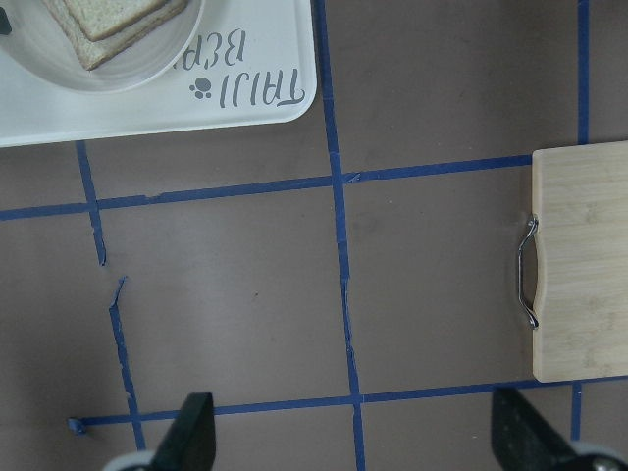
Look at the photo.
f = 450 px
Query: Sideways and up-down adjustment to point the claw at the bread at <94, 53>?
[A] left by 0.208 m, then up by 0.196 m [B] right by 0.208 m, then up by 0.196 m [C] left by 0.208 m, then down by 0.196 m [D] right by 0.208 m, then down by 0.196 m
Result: A
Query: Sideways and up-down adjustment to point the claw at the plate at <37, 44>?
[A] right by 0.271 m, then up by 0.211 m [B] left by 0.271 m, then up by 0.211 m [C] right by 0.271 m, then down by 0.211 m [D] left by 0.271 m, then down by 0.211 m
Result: B
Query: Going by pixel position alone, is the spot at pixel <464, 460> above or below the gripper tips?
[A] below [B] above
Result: A
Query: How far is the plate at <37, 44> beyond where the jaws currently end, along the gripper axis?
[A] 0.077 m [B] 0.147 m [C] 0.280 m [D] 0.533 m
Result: C
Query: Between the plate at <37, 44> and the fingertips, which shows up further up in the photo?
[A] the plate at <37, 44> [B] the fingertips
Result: A
